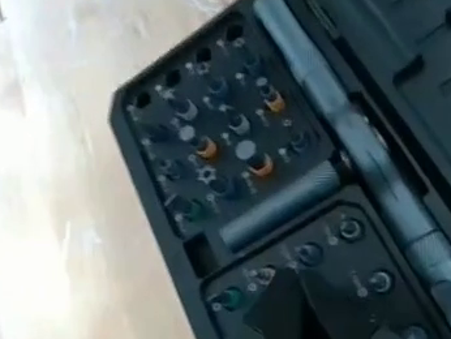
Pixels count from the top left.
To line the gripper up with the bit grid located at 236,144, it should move twenty millimetres left and twenty-eight millimetres up.
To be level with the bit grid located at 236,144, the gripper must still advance sixty-two millimetres.
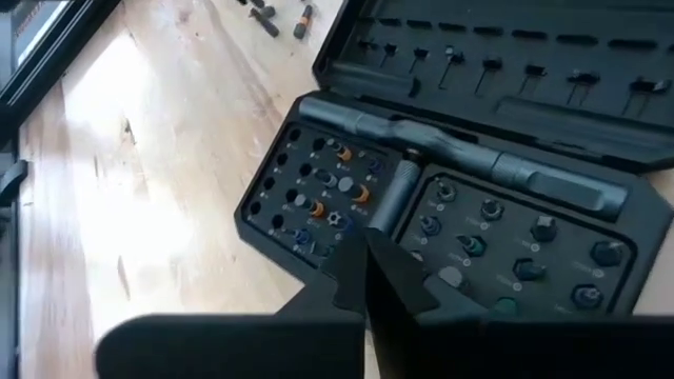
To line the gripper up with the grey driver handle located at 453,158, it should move thirty-five millimetres right and twenty-one millimetres up.
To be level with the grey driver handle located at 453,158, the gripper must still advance thirty-four millimetres.
